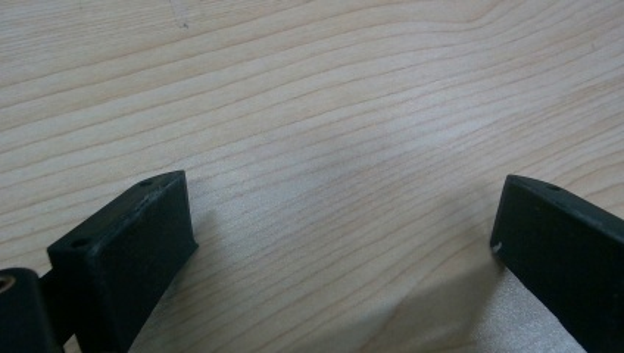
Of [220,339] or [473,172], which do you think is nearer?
[220,339]

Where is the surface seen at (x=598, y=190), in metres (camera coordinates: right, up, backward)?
(0.098, -0.005, -0.108)

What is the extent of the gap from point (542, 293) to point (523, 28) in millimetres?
120

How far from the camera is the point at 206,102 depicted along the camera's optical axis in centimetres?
12.2

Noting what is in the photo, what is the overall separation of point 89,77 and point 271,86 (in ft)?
0.238

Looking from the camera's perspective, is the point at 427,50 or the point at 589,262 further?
the point at 427,50

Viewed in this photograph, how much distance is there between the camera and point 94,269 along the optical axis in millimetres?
55

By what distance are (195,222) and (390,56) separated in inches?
3.95

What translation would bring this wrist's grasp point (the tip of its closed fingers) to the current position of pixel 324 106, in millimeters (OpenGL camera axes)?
(-5, 34, -8)

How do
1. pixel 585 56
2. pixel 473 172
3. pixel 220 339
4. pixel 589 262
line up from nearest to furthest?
pixel 589 262, pixel 220 339, pixel 473 172, pixel 585 56

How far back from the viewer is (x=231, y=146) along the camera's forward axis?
4.50 inches

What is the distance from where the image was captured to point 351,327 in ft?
0.296

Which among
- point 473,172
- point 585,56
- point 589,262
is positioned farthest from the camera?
point 585,56

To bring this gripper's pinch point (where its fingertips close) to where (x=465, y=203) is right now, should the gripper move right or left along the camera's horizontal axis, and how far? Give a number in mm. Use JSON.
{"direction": "right", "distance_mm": 42}

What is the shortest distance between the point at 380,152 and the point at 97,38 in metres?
0.126

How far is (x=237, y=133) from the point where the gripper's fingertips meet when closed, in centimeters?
4.4

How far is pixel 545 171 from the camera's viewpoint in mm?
111

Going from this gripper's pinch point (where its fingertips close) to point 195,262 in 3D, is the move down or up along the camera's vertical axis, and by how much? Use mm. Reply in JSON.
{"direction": "down", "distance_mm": 19}

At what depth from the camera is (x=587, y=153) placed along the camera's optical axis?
114mm

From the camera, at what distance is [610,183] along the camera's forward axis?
0.109 meters

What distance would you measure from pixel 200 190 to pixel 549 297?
0.101m

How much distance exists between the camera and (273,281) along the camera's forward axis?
3.75 inches

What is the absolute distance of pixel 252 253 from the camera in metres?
0.099

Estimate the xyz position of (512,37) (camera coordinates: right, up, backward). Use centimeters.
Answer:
(8.7, 6.1, -13.8)

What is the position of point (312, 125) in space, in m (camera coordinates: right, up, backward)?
(0.000, 0.019, -0.118)

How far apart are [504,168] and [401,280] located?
0.056 meters

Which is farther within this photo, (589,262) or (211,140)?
(211,140)
